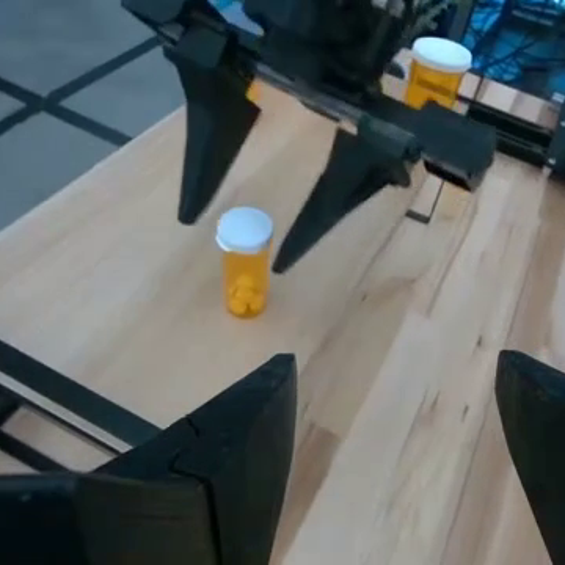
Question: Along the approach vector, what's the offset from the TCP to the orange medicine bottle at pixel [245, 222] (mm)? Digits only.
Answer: 142

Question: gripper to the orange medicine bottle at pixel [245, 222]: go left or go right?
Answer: left

